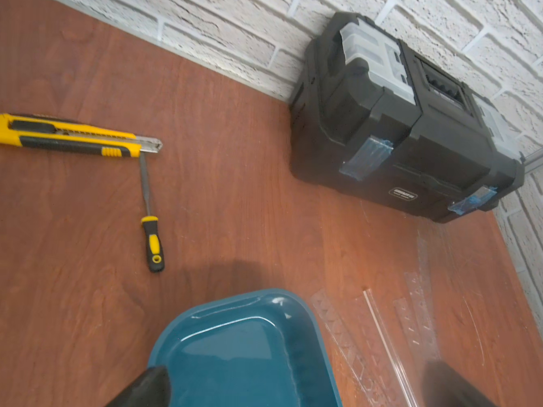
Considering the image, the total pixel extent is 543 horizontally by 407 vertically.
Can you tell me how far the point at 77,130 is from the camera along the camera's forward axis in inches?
13.38

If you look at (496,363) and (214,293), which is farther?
(496,363)

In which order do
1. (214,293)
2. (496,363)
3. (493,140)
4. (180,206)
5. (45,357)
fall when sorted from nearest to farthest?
(45,357)
(214,293)
(180,206)
(493,140)
(496,363)

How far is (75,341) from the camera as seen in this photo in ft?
0.859

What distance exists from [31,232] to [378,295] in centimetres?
43.7

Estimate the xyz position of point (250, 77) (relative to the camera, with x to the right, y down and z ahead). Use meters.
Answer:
(-0.036, -0.220, 0.529)

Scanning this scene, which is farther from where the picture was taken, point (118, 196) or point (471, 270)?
point (471, 270)

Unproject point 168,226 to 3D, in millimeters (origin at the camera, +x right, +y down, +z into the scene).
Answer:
(-122, 27, 342)

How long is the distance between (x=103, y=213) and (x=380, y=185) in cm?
39.4

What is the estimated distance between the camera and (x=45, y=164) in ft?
1.066

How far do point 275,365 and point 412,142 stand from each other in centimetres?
32.1

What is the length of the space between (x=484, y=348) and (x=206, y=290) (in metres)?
0.514

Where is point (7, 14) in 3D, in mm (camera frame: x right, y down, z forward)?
(-331, -224, 396)

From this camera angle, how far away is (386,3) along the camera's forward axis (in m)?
0.421

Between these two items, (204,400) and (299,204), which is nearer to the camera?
(204,400)

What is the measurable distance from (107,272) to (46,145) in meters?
0.145

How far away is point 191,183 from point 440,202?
43.4 cm

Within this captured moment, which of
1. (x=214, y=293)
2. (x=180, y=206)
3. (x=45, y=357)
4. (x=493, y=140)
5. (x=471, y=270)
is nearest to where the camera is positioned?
(x=45, y=357)

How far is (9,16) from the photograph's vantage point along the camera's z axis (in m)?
0.396

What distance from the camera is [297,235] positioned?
408 mm

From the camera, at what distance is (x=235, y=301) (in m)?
0.264

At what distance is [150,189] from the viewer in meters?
0.355

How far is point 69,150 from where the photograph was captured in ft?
1.090
